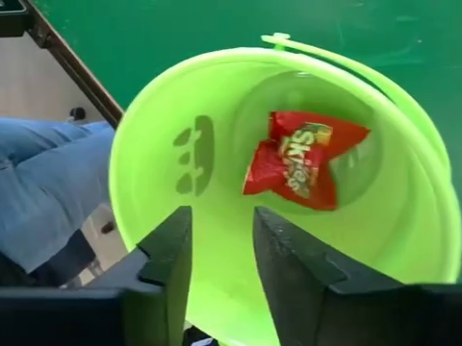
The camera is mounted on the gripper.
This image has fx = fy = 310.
From the wrist camera, does the green cup at (x=174, y=144) show up left or right of the gripper? left
What's the approach distance from the fingertips to the green cup at (x=174, y=144)? Give it in centimeters. Just the number. 9
